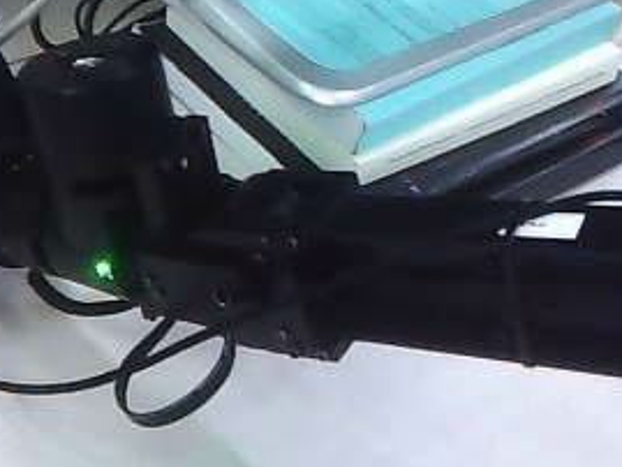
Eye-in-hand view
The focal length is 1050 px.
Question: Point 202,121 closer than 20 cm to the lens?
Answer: No.

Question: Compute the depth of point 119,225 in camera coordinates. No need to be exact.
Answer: 42 cm.

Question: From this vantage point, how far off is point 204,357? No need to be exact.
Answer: 55 cm.

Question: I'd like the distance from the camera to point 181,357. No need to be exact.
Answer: 54 cm.

